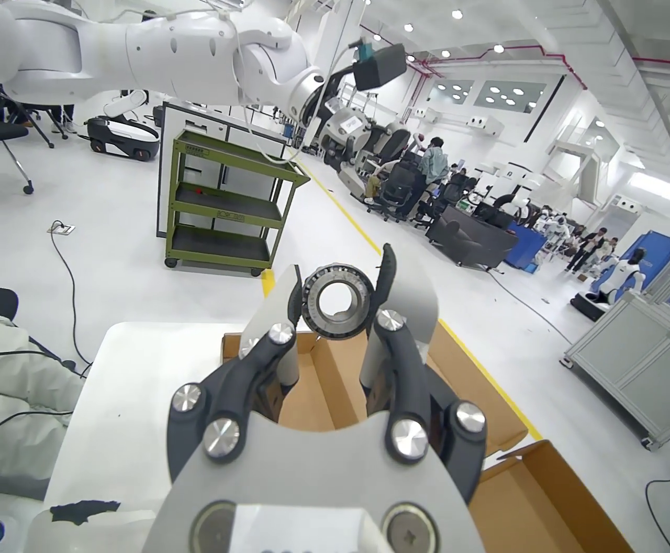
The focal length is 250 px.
The surface at (182, 300) — depth?
A) 4.4 ft B) 7.8 ft
A
depth from camera for the surface at (182, 227)
A) 5.4 ft B) 11.0 ft
A
Taking 0.5 ft as the threshold, is the surface at (401, 67) beyond it from the camera?
A) No B) Yes
B
Depth estimate for the surface at (440, 331), please.
A) 3.1 ft B) 1.8 ft
B
How far into the scene is the surface at (152, 234), counting from the camera?
A) 3.0 ft B) 5.6 ft C) 10.4 ft
B
